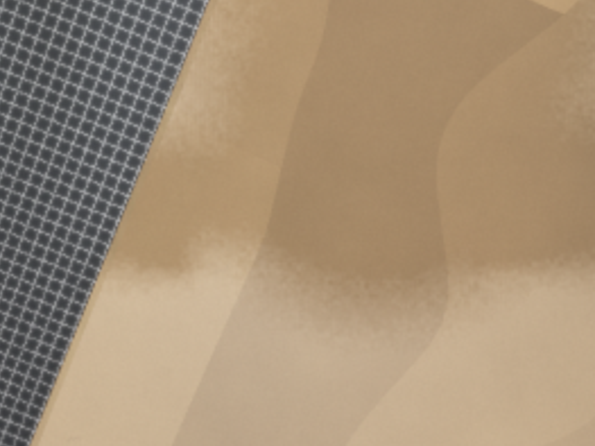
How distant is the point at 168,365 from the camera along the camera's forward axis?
0.587ft

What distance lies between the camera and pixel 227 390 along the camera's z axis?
0.181 m

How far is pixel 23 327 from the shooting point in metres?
1.085

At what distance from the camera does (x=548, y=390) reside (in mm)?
183

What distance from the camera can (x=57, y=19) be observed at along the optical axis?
3.155ft
